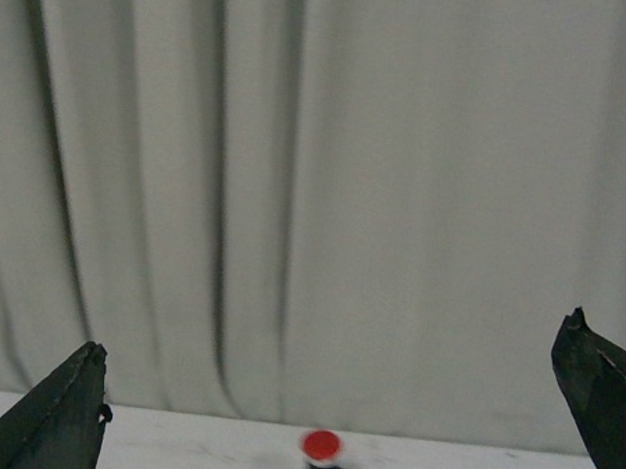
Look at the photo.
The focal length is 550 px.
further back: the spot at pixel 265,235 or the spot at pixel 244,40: the spot at pixel 265,235
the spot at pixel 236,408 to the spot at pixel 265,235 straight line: 236 mm
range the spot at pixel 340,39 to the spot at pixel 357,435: 437 mm
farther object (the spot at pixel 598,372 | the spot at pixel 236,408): the spot at pixel 236,408
